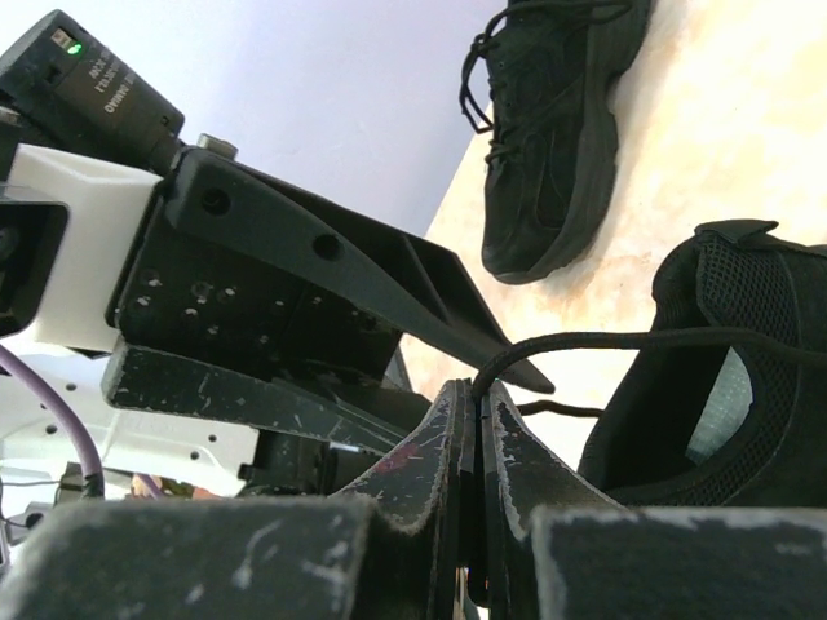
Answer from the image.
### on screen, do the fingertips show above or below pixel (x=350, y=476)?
above

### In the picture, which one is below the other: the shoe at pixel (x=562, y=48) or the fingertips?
the fingertips

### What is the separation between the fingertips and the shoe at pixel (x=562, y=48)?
333 mm

